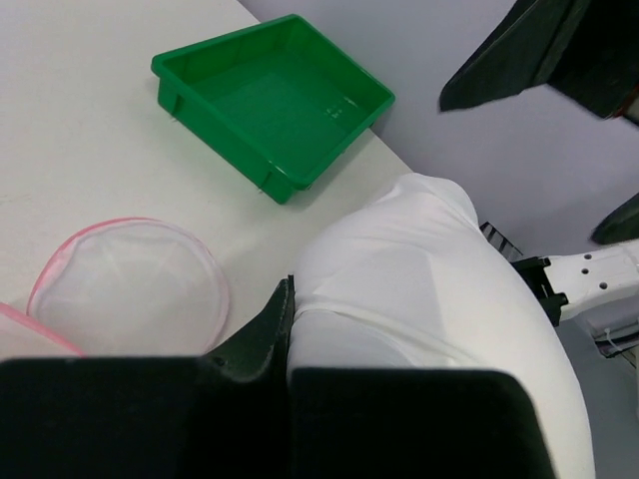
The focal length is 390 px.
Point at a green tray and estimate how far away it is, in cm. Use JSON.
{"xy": [270, 94], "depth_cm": 64.5}
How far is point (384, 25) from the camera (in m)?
0.688
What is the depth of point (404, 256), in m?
0.130
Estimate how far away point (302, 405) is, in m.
0.031
